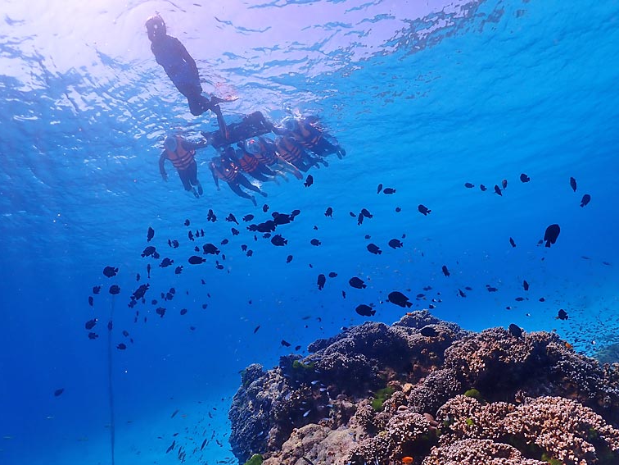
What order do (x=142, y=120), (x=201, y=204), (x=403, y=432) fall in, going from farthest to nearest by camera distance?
(x=201, y=204) > (x=142, y=120) > (x=403, y=432)

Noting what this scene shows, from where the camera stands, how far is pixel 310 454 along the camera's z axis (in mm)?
6878

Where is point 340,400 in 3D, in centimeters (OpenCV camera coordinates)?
(68, 368, 833)

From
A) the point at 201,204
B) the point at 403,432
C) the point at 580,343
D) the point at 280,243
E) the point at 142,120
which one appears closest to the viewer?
the point at 403,432

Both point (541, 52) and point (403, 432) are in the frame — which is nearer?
point (403, 432)

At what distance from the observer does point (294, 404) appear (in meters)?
8.78

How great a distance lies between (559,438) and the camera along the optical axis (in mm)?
4127

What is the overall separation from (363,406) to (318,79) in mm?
15698

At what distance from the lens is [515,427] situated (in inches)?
173

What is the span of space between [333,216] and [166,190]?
57.6 ft

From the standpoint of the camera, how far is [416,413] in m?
5.22

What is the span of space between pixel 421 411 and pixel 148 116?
18125mm

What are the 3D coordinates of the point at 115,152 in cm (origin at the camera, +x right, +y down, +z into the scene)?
(-1096, -454, 2172)

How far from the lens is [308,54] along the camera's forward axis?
1699 centimetres

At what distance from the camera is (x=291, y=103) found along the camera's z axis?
19.8 meters

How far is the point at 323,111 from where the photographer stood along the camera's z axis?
70.2 ft

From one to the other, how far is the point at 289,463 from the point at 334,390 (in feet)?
6.99

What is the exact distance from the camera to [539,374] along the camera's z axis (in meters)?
5.91

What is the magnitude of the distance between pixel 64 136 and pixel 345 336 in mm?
18265

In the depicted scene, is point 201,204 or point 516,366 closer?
point 516,366

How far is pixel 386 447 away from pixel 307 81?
17009mm

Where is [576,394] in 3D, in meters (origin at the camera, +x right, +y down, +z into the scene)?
(3.97, 2.41, 5.57)

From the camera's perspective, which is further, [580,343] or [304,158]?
[580,343]
